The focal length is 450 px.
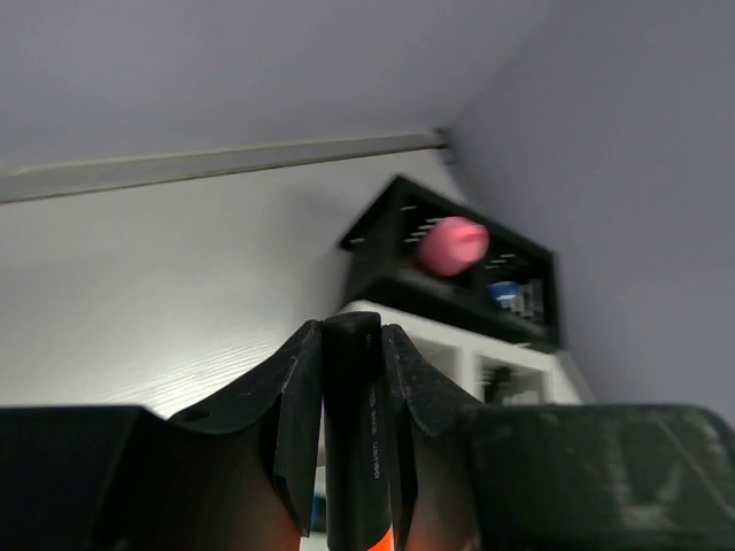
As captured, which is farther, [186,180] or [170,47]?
[186,180]

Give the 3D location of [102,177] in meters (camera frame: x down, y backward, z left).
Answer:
(-0.093, -0.392, 0.236)

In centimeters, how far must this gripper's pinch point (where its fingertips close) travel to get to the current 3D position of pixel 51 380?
27.9

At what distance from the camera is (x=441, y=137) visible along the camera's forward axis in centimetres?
68.9

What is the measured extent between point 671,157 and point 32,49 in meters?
0.571

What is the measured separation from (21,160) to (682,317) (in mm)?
668

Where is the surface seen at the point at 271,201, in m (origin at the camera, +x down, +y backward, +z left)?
(-0.084, -0.469, 0.103)

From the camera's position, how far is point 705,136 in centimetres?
44.9

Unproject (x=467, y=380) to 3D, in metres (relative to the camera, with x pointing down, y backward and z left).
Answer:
(0.071, -0.325, -0.070)

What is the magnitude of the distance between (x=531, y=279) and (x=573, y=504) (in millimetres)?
439

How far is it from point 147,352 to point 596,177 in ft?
1.710

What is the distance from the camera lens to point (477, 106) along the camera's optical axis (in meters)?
0.647

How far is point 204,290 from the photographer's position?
0.394 metres

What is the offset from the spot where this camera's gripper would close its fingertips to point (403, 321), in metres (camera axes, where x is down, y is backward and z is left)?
(0.012, -0.170, -0.029)

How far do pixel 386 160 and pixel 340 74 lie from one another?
0.495 feet

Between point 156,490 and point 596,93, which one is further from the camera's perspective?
point 596,93

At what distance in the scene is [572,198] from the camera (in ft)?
1.877

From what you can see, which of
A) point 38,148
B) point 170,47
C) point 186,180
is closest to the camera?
point 170,47

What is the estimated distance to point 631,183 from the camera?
514 mm

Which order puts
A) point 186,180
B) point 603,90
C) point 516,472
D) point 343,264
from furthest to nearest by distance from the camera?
point 603,90 > point 343,264 > point 186,180 > point 516,472

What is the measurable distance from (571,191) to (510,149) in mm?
106

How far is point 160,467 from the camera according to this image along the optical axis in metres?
0.043

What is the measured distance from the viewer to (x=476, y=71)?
0.574m

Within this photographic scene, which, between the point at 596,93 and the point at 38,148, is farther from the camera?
the point at 596,93

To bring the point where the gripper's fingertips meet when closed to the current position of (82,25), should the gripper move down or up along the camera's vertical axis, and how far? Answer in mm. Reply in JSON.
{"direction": "up", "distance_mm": 181}

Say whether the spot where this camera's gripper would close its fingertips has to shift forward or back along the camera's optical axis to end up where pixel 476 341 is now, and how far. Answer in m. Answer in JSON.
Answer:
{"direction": "forward", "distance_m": 0.195}

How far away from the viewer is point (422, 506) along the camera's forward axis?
0.205 feet
